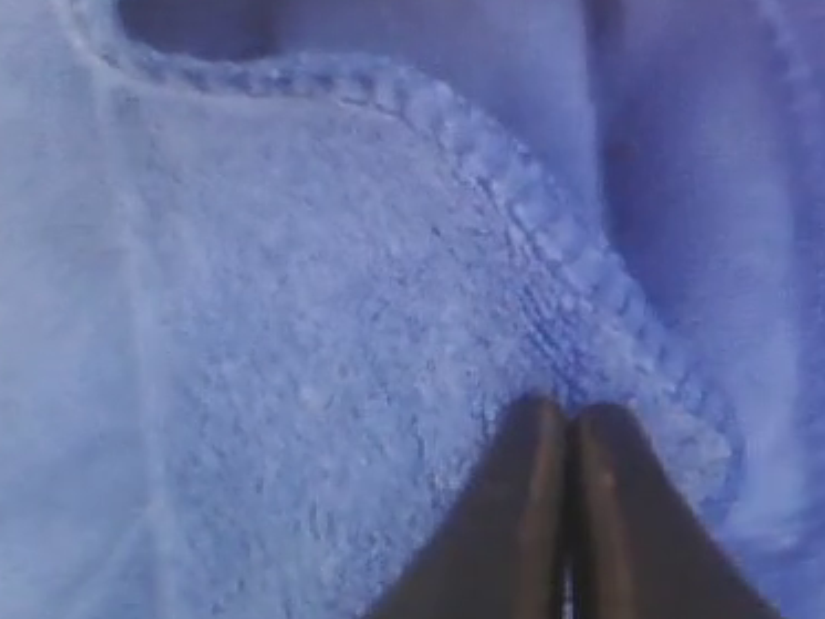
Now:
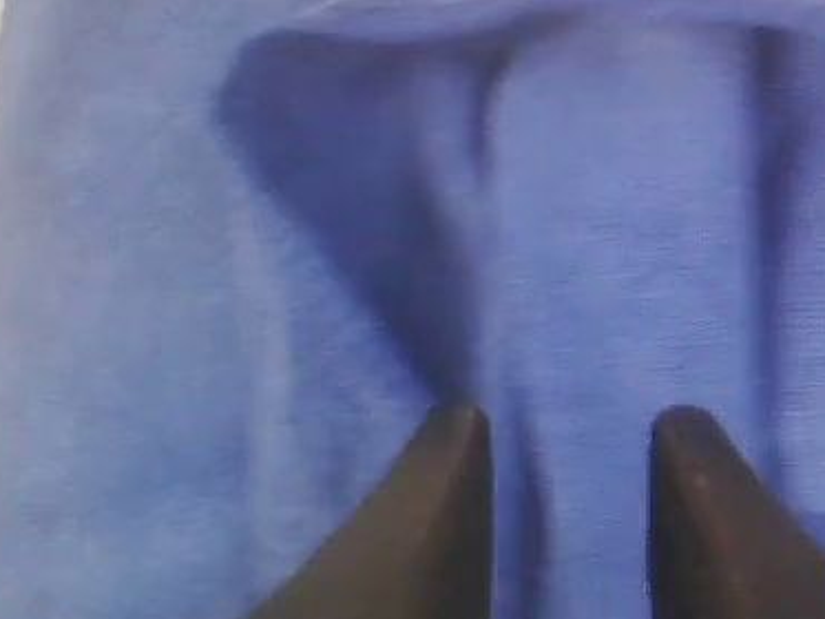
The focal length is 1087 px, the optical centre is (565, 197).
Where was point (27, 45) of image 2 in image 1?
out of view
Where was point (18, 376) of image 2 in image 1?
out of view
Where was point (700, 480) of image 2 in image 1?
on the gripper
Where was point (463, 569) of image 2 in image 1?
on the gripper
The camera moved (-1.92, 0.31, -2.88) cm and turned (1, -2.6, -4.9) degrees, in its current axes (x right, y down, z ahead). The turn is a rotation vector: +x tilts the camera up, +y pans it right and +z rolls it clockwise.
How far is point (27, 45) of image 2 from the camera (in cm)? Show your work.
In image 1: out of view, so can't triangulate
Depth by eye ≈ 24.6 cm
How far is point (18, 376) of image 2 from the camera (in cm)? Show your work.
In image 1: out of view, so can't triangulate
Depth by eye ≈ 24.3 cm
